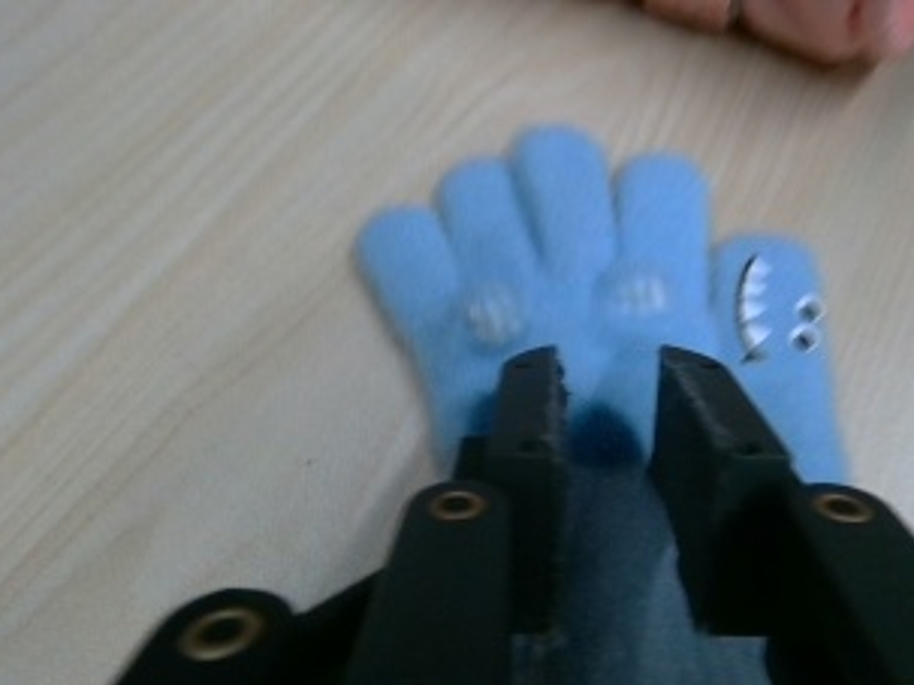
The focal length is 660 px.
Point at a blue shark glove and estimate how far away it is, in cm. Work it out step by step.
Position in the image: (553, 258)
Endpoints: (369, 286), (821, 312)
Apparent size = sqrt((821 - 369)^2 + (312 - 286)^2) = 453 px
Real size ≈ 9.1 cm
Depth = focal length * real size / apparent size = 660 * 9.1 / 453 = 13.3 cm
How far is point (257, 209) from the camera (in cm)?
14.0
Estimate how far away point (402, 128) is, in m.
0.152
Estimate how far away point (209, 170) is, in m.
0.144
